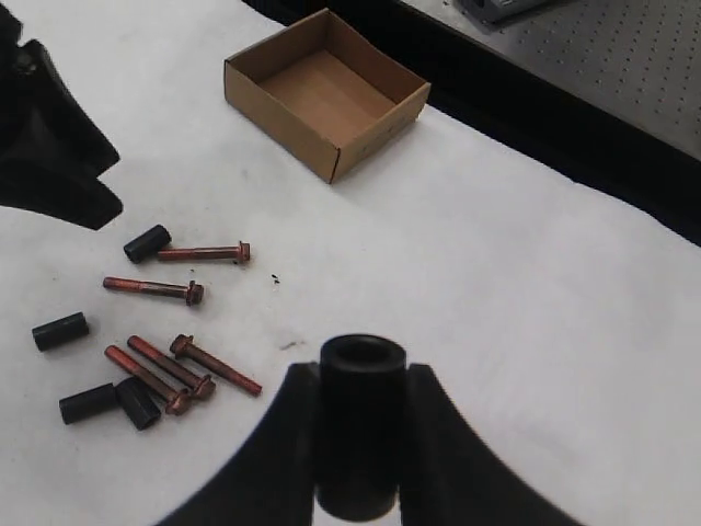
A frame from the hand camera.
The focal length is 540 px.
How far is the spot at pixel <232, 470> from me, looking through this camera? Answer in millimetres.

76

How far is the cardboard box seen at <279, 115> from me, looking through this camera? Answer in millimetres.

496

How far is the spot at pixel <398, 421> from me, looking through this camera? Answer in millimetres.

108

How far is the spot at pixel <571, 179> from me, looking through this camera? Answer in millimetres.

623

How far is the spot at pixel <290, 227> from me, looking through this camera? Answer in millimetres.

485

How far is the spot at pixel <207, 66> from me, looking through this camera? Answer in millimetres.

557

